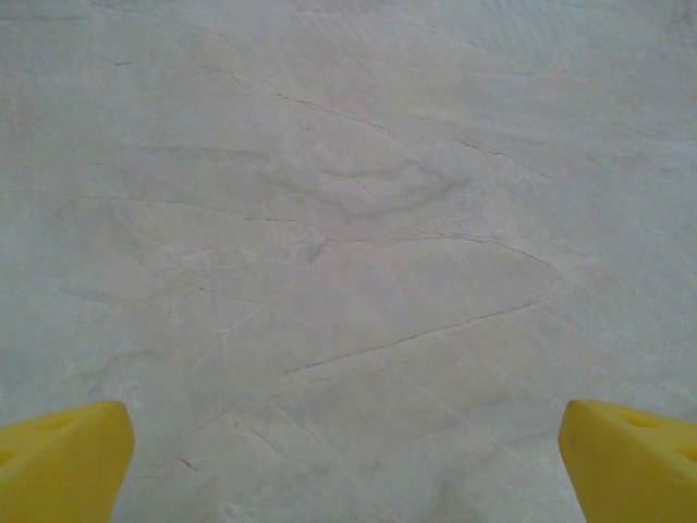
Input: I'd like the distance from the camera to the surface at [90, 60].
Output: 24.9 centimetres.
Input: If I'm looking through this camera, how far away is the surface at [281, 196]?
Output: 19.4 centimetres.
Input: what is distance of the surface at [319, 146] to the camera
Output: 21.4 centimetres.
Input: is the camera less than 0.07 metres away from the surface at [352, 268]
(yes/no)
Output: No.
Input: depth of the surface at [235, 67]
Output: 25.2 centimetres.
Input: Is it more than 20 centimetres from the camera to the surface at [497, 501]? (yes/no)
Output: No.
